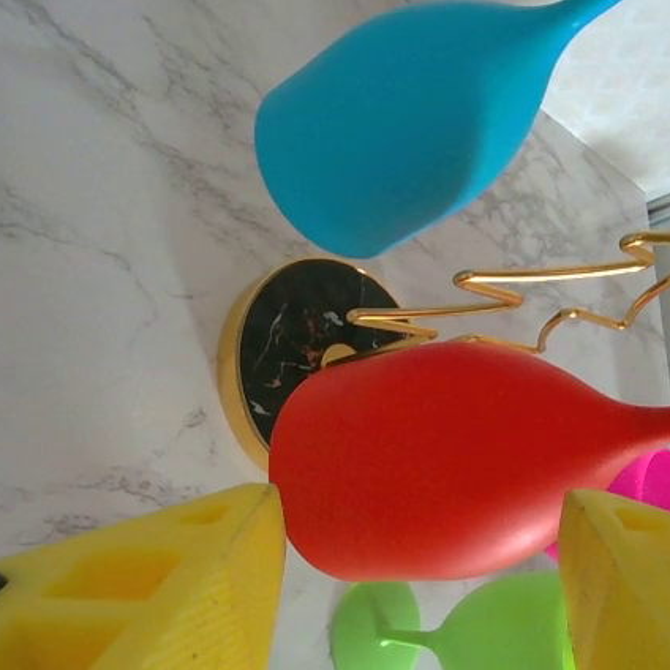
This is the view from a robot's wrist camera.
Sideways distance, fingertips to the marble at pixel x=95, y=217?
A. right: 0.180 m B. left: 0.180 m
B
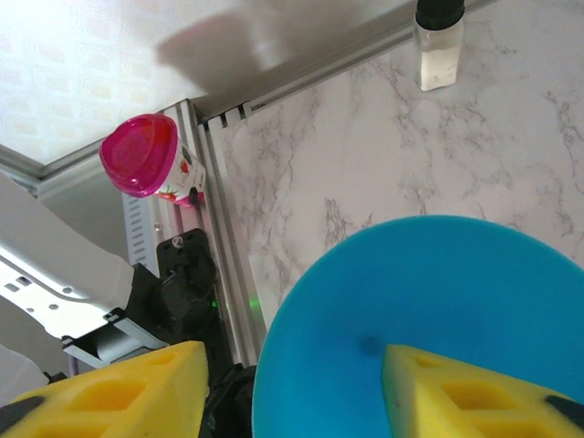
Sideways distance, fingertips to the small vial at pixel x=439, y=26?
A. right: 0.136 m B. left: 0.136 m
A
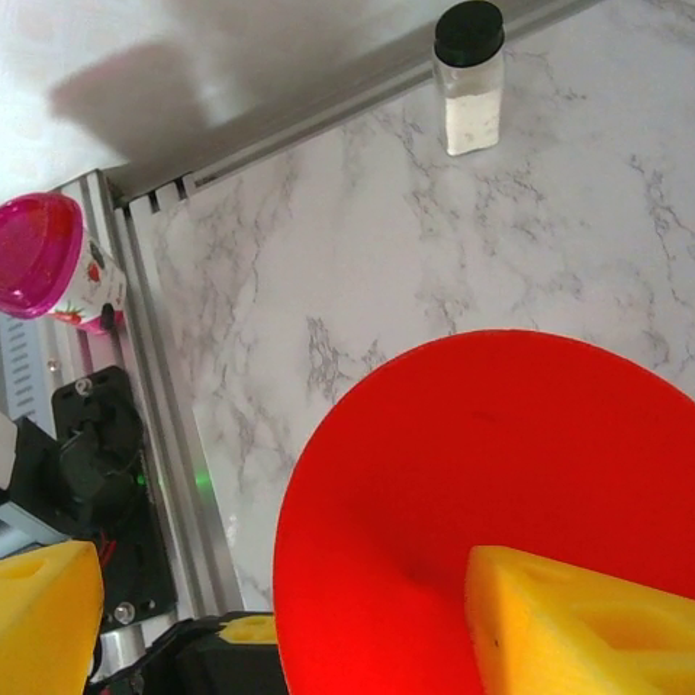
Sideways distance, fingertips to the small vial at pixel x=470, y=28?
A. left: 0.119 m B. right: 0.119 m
B
